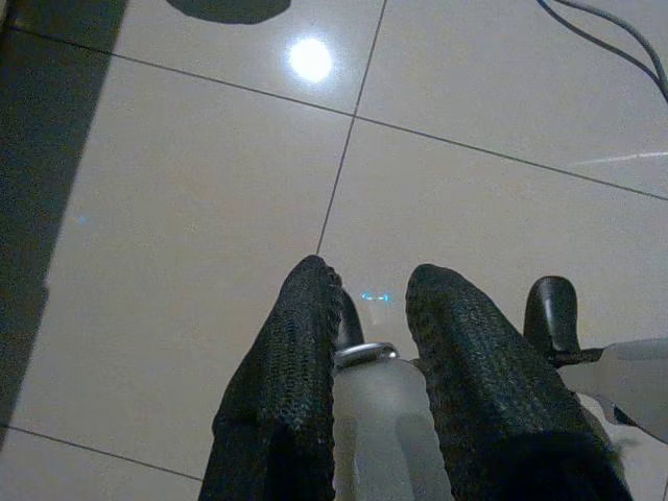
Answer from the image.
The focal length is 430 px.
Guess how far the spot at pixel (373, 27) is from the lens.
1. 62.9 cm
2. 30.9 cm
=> 1
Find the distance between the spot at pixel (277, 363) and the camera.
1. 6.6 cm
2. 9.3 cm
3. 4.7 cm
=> 1
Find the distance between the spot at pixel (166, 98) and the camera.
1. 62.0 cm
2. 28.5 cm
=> 1
